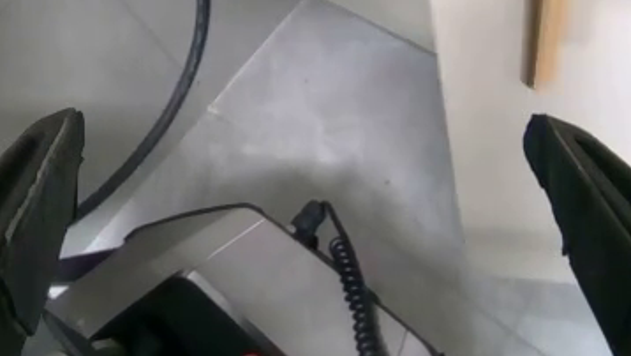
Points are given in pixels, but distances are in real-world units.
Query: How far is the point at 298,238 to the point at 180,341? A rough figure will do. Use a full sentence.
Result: The point at 180,341 lies at a distance from the point at 298,238 of about 22 cm.
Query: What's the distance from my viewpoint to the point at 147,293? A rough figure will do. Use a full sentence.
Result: The photo places the point at 147,293 at a depth of 82 cm.
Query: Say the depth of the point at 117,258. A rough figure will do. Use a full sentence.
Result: The scene depth at the point at 117,258 is 87 cm.
